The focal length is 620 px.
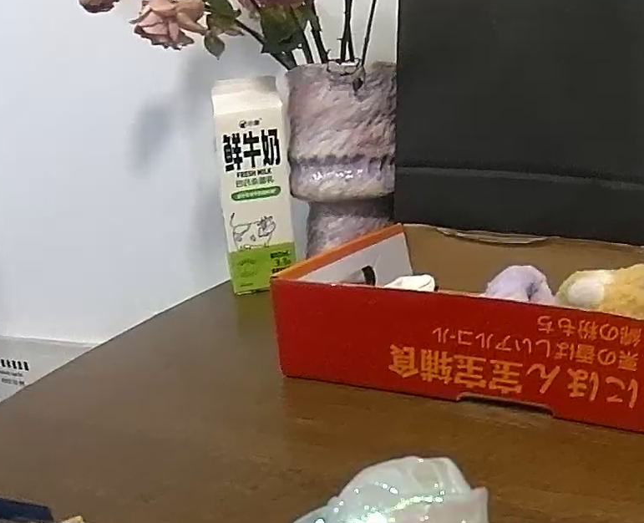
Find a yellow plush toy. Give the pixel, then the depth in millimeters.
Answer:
[638,291], 340 millimeters

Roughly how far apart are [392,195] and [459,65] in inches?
6.23

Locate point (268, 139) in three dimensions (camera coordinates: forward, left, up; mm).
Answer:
(651, 58, 130)

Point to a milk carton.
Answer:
(254,182)

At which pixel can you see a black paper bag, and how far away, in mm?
[525,99], 555 mm

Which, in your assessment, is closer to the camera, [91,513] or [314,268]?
[91,513]

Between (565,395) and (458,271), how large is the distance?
26.5 centimetres

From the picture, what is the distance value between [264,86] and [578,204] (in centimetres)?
35.0

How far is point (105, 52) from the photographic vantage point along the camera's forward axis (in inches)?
36.08

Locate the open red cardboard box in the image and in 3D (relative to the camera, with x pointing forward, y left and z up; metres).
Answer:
(529, 366), at (0.343, -0.120, -0.058)

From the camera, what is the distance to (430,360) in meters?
0.375

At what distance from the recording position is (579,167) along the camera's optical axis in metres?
0.541

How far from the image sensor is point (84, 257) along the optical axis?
1.029 m

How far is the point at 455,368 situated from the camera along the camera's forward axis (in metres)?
0.368

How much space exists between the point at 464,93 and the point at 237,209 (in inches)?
10.18

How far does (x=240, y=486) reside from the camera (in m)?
0.305

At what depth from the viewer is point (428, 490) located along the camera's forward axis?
0.419 ft

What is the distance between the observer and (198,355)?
50.2 cm

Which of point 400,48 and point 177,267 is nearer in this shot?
point 400,48

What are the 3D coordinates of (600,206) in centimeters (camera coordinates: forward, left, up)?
(53.8, -25.2, 6.1)

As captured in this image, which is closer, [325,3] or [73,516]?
[73,516]
